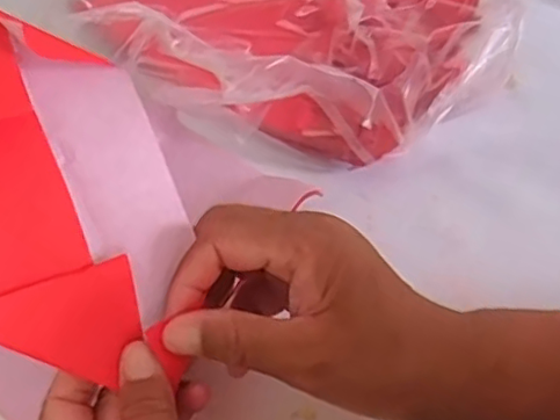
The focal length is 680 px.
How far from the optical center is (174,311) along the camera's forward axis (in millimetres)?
277

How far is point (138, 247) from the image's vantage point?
0.286 metres

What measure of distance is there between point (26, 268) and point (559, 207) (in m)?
0.308

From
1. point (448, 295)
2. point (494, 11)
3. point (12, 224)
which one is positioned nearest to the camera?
point (12, 224)

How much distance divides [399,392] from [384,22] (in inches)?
10.57

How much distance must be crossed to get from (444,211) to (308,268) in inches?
6.53

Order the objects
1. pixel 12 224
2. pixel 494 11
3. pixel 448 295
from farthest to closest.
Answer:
pixel 494 11
pixel 448 295
pixel 12 224

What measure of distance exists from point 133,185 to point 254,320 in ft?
0.256

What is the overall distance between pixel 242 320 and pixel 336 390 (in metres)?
0.044

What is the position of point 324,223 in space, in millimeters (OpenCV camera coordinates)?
(18, 5, 275)

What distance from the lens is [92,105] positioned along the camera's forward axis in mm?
286

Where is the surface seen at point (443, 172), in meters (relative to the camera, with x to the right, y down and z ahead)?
(0.100, -0.023, 0.418)

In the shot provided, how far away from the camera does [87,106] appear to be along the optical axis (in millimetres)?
285

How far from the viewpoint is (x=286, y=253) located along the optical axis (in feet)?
0.885

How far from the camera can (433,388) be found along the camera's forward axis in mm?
269

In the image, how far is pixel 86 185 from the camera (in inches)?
11.07

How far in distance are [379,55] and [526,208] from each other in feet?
0.428

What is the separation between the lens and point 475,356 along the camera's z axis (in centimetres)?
27.1

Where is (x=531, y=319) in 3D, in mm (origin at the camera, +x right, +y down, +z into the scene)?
(105, 46, 291)

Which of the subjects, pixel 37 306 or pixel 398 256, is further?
pixel 398 256

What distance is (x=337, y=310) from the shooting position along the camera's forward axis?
0.265m

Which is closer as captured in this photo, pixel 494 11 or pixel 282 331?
pixel 282 331

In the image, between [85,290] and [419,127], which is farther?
[419,127]
